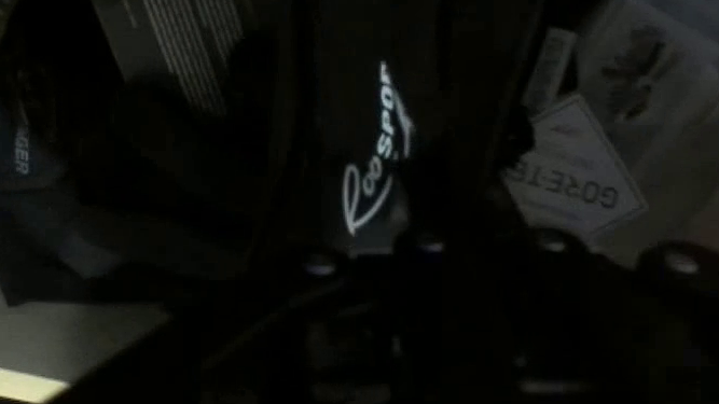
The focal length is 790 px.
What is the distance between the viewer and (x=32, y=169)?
0.936 ft

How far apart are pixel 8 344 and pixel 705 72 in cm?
28.2

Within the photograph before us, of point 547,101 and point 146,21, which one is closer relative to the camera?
point 146,21

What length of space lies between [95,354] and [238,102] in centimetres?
10.6

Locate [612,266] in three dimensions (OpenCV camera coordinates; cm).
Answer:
(3.9, 1.0, 12.8)

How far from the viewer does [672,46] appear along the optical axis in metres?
0.313

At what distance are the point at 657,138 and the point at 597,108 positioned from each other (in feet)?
0.105

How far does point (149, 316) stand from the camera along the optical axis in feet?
1.049

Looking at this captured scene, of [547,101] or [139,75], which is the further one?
[547,101]

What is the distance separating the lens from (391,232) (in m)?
0.154

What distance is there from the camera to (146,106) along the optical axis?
265 mm

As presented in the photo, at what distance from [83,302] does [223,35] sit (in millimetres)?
119

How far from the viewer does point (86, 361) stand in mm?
283

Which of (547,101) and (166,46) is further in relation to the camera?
(547,101)

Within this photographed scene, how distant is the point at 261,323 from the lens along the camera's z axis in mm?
107

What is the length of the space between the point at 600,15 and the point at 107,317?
0.221 meters

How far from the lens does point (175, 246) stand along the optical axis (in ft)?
0.987

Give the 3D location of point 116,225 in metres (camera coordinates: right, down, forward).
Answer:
(-0.093, 0.009, 0.298)

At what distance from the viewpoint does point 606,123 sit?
0.325 m

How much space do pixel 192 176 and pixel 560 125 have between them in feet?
0.445

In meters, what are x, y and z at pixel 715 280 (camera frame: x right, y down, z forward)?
(0.053, 0.011, 0.123)
